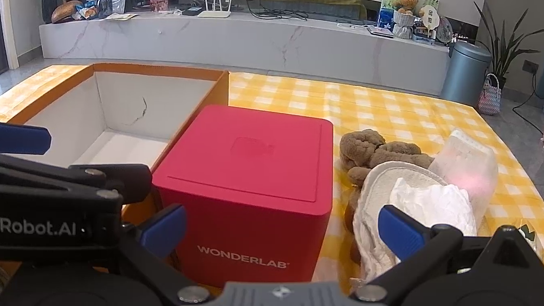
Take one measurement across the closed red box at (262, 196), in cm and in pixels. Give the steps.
Actual span ≈ 10.6 cm
Edges: (158, 196), (332, 196)
Apparent span = 332 − 158 = 174 px
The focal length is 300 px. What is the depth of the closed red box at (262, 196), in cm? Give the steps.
Depth = focal length × actual span / apparent span = 300 × 10.6 / 174 = 18.3 cm
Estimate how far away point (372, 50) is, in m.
1.619
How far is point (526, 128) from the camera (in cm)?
146.5
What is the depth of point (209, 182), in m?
0.178
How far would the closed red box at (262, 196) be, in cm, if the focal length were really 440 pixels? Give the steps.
Depth = focal length × actual span / apparent span = 440 × 10.6 / 174 = 26.8 cm
